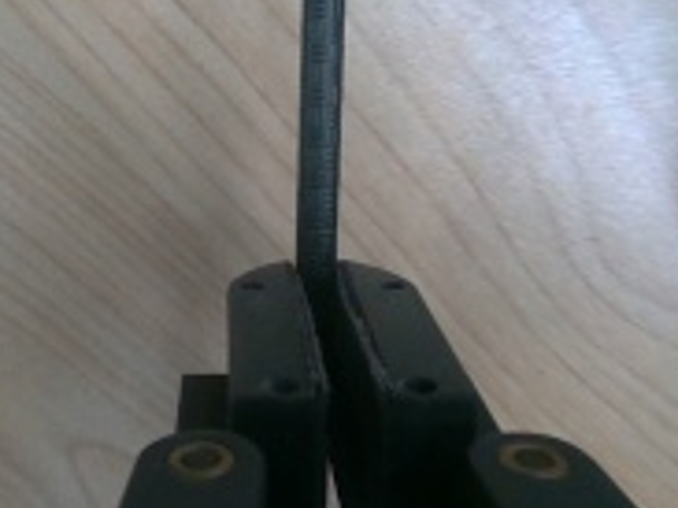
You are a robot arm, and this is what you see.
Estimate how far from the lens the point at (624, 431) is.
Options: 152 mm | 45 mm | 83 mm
152 mm
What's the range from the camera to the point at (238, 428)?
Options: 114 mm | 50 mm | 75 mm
75 mm
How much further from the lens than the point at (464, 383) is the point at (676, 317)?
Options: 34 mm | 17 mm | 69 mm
69 mm
